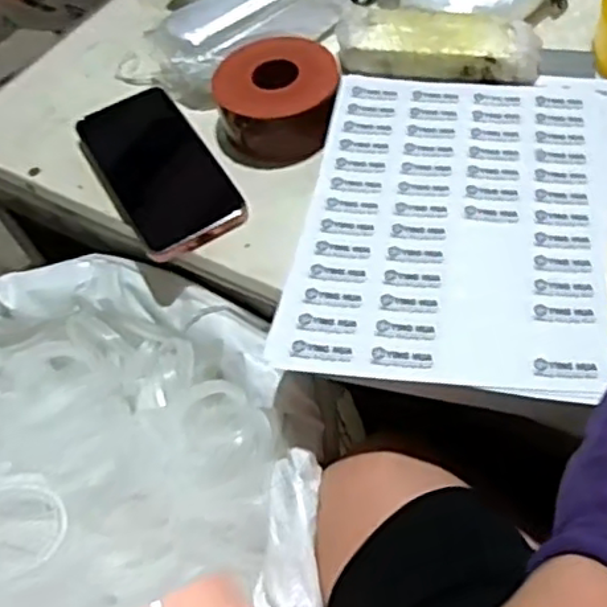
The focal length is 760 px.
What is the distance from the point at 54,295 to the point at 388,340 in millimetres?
294

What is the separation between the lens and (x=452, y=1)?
1.981ft

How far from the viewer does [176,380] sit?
58.6 cm

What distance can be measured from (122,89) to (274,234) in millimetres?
220

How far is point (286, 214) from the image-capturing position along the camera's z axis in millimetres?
571

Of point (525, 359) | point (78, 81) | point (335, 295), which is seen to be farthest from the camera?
point (78, 81)

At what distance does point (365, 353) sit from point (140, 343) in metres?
0.230

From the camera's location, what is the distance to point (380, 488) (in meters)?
0.496

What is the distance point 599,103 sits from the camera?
54.1 cm

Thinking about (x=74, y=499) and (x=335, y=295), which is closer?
(x=335, y=295)

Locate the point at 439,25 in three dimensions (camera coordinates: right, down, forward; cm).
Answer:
(10.8, -22.2, 57.8)

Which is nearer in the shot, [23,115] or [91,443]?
[91,443]

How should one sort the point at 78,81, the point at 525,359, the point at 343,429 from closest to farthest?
the point at 525,359 < the point at 343,429 < the point at 78,81

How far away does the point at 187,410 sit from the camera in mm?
580

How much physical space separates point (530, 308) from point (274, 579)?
0.227 m

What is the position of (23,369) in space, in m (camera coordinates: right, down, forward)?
(-0.212, 0.047, 0.640)

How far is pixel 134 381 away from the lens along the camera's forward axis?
0.633 meters

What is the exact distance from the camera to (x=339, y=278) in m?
0.493

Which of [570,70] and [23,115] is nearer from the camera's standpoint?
[570,70]

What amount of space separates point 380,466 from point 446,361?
0.312ft

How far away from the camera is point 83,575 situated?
1.794ft

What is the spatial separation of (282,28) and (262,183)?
6.43 inches

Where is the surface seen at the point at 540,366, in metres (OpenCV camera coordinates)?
(0.139, 0.038, 0.437)
